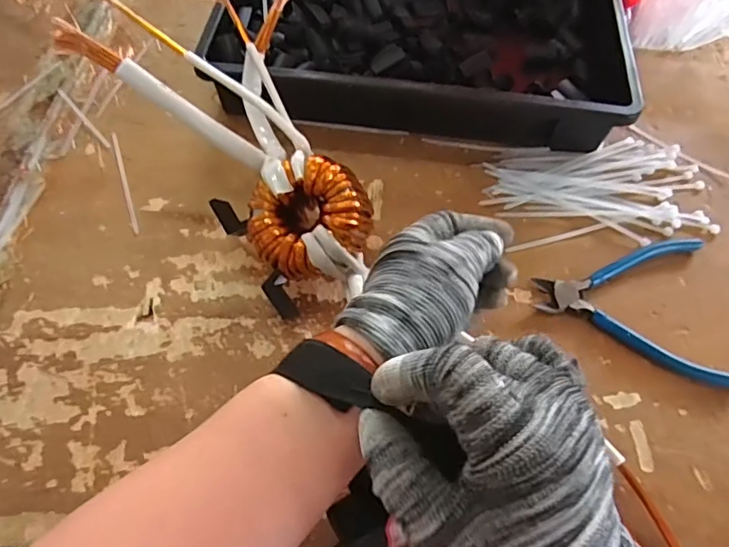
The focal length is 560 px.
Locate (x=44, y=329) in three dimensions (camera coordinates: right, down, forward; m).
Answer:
(-0.228, 0.039, 0.395)

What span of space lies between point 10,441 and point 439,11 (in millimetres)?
517

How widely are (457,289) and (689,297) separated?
0.824ft

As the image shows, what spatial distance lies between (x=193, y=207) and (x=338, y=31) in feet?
0.717

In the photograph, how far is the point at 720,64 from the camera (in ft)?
1.871

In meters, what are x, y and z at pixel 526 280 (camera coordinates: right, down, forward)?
(0.125, 0.005, 0.430)

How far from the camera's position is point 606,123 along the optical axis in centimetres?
45.8

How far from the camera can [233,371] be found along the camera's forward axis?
0.387 metres

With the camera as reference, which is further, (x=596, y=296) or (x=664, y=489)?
(x=596, y=296)

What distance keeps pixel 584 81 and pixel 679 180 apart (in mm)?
123

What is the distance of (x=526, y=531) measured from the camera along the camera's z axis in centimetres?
19.6

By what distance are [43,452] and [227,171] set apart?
0.247 meters

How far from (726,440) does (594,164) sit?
24.0 centimetres

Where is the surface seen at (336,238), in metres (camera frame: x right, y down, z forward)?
(-0.019, -0.023, 0.364)

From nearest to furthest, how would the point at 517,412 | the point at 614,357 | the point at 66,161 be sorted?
the point at 517,412, the point at 614,357, the point at 66,161

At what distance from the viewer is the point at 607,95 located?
502mm

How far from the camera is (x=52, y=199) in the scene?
0.450 meters

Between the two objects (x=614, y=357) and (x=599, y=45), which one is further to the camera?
(x=599, y=45)

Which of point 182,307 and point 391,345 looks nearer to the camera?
point 391,345

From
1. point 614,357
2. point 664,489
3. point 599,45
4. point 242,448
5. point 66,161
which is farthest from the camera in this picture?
point 599,45

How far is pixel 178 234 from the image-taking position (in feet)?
1.440

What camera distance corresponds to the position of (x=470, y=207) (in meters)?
0.465

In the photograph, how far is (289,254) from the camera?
0.368 metres
